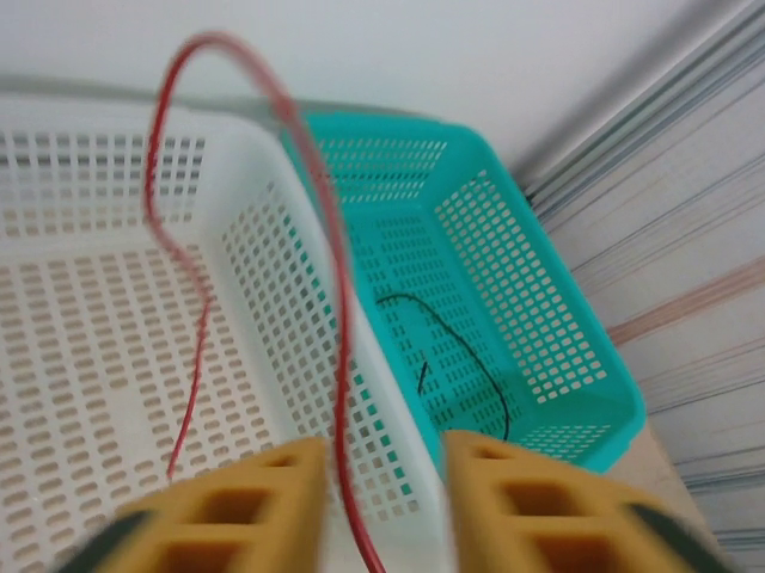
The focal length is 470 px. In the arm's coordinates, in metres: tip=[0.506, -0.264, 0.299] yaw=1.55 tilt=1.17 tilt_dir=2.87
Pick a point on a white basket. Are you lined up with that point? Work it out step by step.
White basket: pixel (99, 310)
Spot straight below the gripper: (162, 569)
Error right in the image ≈ -0.084 m
Error up in the image ≈ 0.148 m
Image right, in the arm's axes = (cos(yaw), sin(yaw)) = (cos(1.55), sin(1.55)) = (0.021, 1.000)
Image up, in the arm's axes = (-sin(yaw), cos(yaw)) = (-1.000, 0.021)
Move = error right * image right + error up * image up = -0.084 * (0.021, 1.000) + 0.148 * (-1.000, 0.021) = (-0.150, -0.081) m
Goal = tip + move = (0.506, -0.264) + (-0.150, -0.081) = (0.356, -0.345) m
Distance to move = sqrt((-0.150)^2 + (-0.081)^2) = 0.170 m
Lined up (within 0.02 m)? 0.170 >= 0.02, so no
